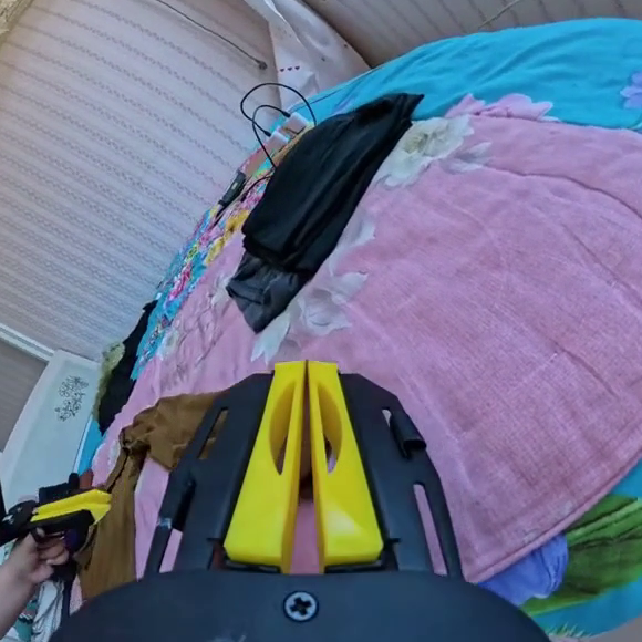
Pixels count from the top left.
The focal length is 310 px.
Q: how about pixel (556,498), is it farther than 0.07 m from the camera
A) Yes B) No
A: A
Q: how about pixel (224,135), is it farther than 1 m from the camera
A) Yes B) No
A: A
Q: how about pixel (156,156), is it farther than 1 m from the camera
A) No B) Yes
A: B
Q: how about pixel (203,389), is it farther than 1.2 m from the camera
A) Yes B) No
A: B
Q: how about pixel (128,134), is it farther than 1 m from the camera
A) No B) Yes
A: B
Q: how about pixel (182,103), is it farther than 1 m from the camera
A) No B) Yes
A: B
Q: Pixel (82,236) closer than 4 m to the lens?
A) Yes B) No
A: A
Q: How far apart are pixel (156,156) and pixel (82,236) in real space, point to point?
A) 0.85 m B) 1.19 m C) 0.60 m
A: A
